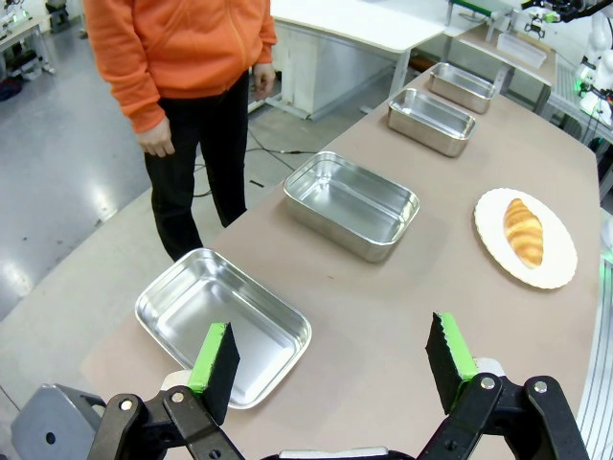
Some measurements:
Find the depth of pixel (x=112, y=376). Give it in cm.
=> around 34.9 cm
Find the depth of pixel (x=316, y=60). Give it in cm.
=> around 182.1 cm
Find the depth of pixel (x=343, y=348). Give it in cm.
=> around 40.3 cm
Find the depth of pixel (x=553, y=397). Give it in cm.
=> around 7.7 cm
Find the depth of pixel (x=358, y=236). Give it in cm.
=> around 45.1 cm
